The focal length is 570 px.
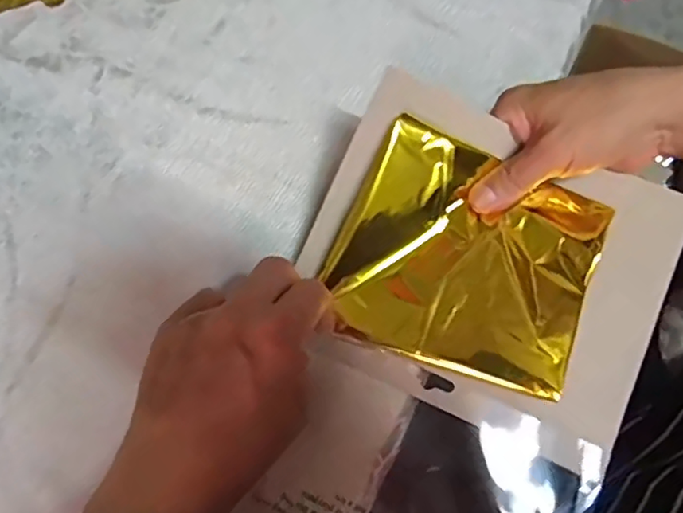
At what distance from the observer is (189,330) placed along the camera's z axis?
25.9cm

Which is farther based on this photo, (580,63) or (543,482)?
(580,63)

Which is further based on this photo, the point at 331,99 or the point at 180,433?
the point at 331,99

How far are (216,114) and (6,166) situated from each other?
148mm

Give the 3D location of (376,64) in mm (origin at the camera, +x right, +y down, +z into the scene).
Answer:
(24, -134, 401)

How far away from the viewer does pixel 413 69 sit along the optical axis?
1.302 ft

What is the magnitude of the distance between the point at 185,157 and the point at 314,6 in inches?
5.96

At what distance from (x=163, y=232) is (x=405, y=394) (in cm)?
18.5

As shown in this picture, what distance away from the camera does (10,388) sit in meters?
0.34

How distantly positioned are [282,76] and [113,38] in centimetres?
13.2

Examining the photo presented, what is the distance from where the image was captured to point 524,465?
403mm

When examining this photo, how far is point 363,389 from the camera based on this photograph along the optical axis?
1.061 ft

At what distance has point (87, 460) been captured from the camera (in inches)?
12.69

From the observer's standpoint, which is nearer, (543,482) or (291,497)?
(291,497)

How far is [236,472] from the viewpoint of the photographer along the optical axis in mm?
225

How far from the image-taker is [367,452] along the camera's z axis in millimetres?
311

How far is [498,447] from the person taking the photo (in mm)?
410

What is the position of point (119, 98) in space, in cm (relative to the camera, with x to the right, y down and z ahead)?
(-15.9, -11.3, 40.9)

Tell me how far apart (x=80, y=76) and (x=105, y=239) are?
0.431 ft

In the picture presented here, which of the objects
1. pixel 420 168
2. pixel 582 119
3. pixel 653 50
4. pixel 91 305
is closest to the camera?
pixel 582 119

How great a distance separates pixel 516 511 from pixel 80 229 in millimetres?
353

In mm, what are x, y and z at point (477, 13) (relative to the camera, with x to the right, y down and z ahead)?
(97, -174, 410)

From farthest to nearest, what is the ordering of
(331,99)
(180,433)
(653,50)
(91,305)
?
(653,50), (331,99), (91,305), (180,433)
